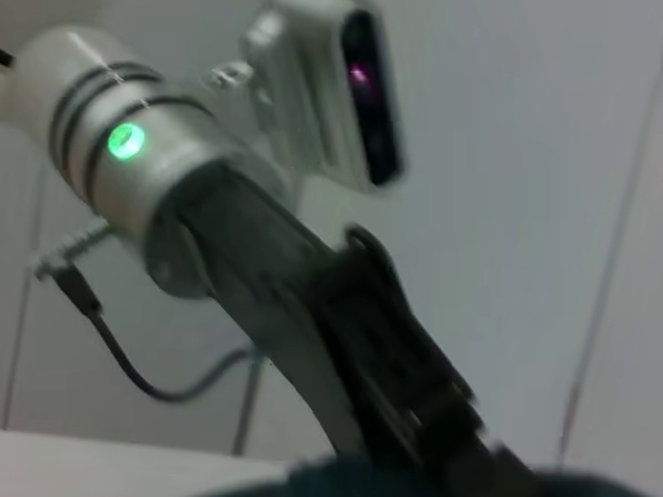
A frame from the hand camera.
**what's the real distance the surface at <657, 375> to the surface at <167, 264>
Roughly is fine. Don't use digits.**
thirty-five centimetres

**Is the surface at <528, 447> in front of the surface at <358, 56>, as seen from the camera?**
nope

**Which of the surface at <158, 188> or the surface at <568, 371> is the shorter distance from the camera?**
the surface at <158, 188>

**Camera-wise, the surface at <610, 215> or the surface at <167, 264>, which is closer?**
the surface at <167, 264>

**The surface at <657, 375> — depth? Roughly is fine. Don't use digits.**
fifty-seven centimetres

